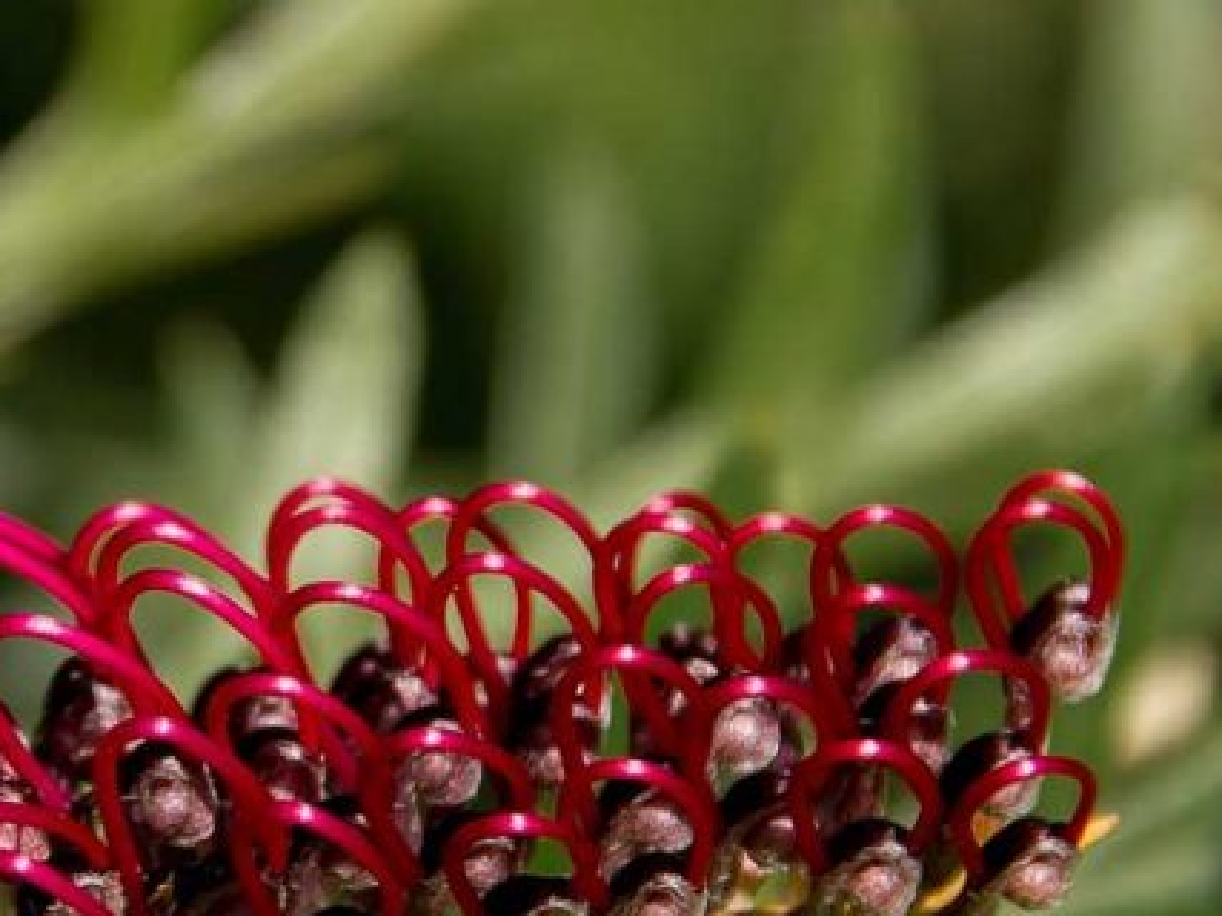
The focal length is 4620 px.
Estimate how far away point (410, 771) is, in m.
0.14
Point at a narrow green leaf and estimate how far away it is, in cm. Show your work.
Pixel: (307, 416)
Endpoints: (164, 662), (410, 250)
Size in pixels = √((410 − 164)² + (662 − 250)²) = 480 px
Actual size ≈ 2.1 cm
Depth = focal length × actual size ÷ size in pixels = 4620 × 2.1 ÷ 480 = 20.2 cm
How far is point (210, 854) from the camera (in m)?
0.14
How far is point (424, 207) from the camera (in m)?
0.28
